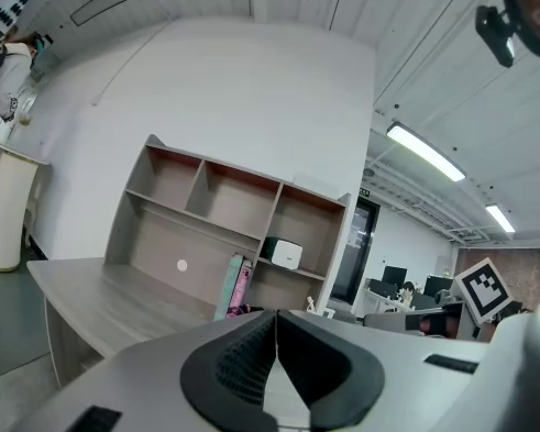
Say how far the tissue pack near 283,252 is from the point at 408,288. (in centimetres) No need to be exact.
about 303 centimetres

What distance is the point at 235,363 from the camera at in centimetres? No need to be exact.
about 6 centimetres

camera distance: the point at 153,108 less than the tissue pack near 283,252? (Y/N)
N

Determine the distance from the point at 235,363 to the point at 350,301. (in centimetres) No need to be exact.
about 381 centimetres

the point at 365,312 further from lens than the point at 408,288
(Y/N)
Y

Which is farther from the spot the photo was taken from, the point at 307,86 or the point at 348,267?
the point at 348,267

